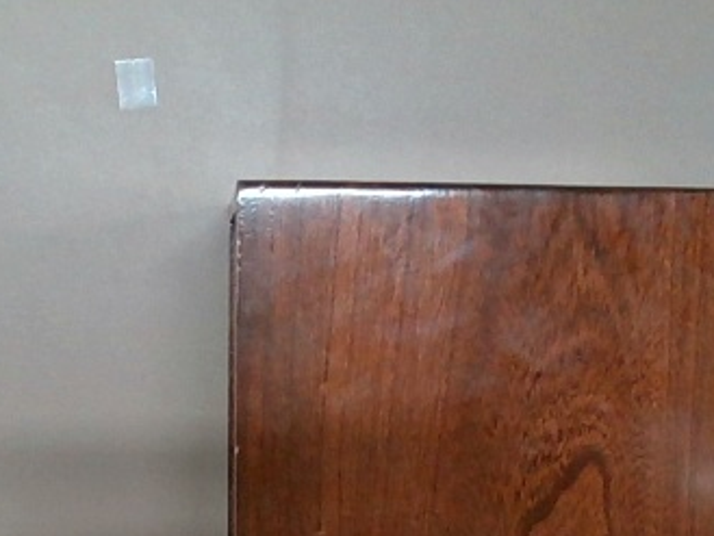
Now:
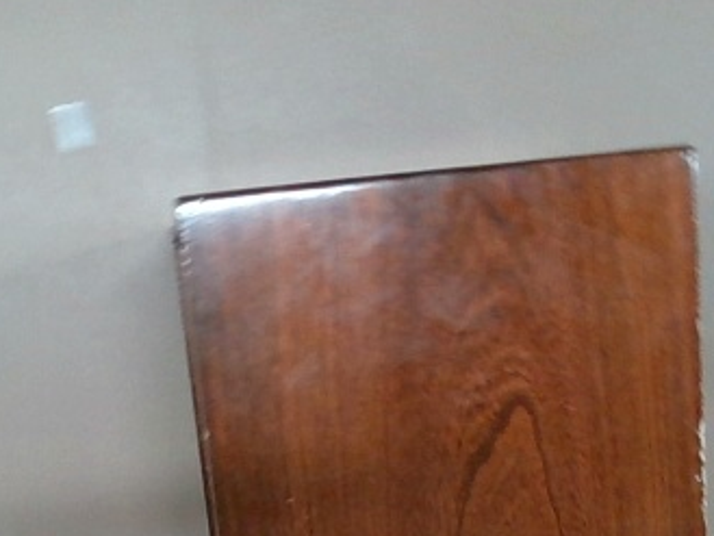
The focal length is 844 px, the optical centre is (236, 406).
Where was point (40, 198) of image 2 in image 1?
[92, 157]
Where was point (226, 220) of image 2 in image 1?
[290, 213]
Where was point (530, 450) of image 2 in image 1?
[596, 513]
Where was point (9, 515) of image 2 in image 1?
[20, 489]
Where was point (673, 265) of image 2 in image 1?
out of view
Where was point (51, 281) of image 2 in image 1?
[93, 247]
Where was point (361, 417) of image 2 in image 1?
[411, 453]
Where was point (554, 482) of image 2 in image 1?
out of view
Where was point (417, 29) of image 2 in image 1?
[528, 19]
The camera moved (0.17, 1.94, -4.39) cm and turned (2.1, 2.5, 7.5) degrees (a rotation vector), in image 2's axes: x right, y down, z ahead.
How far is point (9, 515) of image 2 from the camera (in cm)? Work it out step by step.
Match in image 1: (20, 489)
Lens distortion: small
With the camera's turn undone = (20, 489) rotated by (-2.1, -2.5, -7.5) degrees = (-6, 552)
Parallax in y = 552 - 515 = 37 px
Pixels from centre = 552 - 406 = 146 px
Depth = (focal length · move down - pixels from centre · move ahead) / parallax = (844 · 1.94 - 146 · (-4.39)) / 37 = (1637.36 - (-640.94)) / 37 = 2278.3 / 37 = 61.6 cm
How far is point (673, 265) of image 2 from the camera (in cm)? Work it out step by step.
Match in image 1: out of view, so can't triangulate
Depth ≈ 41.8 cm
